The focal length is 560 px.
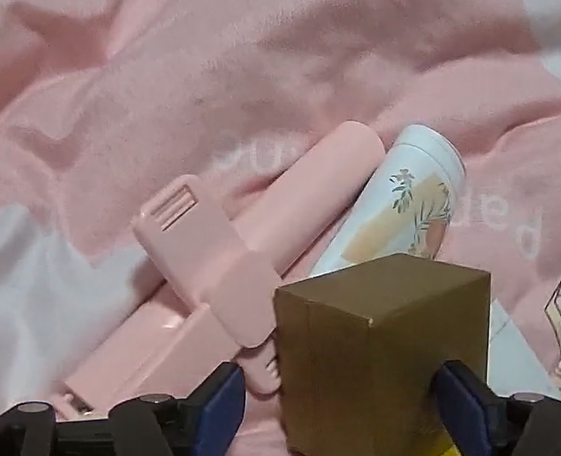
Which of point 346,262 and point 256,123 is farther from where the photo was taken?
point 256,123

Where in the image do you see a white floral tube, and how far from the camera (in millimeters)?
(403, 205), 217 millimeters

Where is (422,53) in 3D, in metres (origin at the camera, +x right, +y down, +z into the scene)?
(0.068, -0.086, 0.260)

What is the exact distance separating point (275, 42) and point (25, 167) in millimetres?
113

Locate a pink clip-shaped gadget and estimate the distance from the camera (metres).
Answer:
(252,250), 0.181 metres

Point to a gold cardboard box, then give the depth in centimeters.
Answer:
[380, 363], 15.1 centimeters

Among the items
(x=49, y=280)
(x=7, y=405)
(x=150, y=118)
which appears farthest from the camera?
(x=150, y=118)

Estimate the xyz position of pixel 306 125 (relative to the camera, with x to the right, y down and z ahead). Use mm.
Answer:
(10, -43, 236)

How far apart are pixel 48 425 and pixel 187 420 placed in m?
0.029

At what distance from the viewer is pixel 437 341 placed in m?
0.163

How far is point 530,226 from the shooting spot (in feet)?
0.792

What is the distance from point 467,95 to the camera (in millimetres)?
263

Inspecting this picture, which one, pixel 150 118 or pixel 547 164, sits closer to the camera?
pixel 150 118

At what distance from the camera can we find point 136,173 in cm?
20.5

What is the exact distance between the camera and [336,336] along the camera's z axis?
158 millimetres

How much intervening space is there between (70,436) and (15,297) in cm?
10.4

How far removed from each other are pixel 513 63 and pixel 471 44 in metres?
0.030

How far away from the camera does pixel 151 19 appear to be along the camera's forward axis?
241 mm

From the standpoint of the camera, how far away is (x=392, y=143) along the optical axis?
0.816 ft

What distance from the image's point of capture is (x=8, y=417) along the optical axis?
0.089 metres
